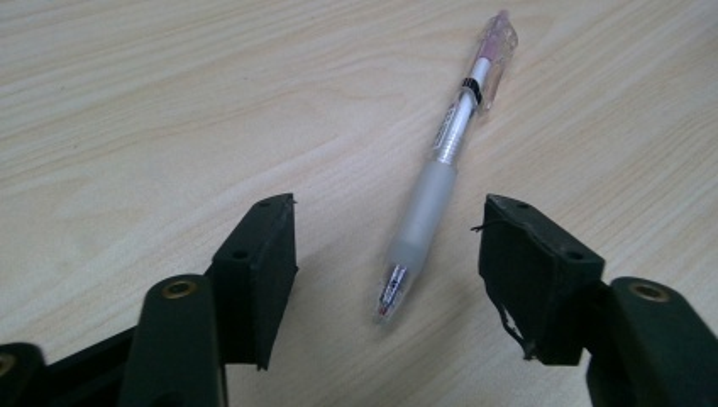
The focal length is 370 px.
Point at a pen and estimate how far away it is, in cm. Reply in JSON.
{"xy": [410, 245], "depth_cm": 11.0}
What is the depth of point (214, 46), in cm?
15.8
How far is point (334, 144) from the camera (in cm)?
13.7
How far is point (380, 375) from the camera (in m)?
0.102
